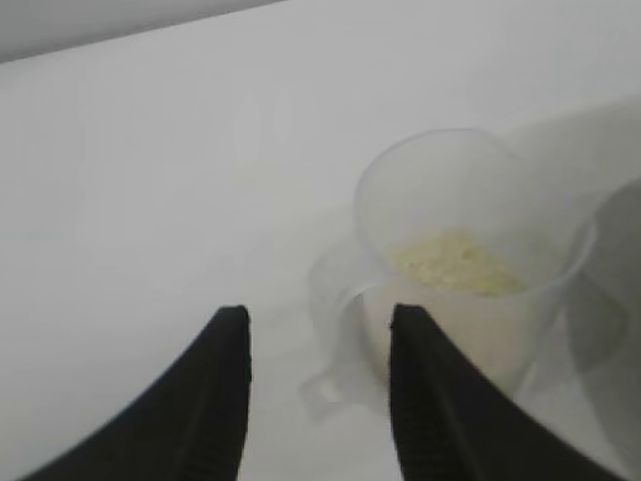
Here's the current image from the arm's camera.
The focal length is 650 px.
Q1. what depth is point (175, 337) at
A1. Approximately 261 mm

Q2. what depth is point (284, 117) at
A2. Approximately 354 mm

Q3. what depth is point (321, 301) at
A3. Approximately 270 mm

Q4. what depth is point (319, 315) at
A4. Approximately 265 mm

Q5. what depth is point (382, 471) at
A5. Approximately 221 mm

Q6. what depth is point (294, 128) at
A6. Approximately 348 mm

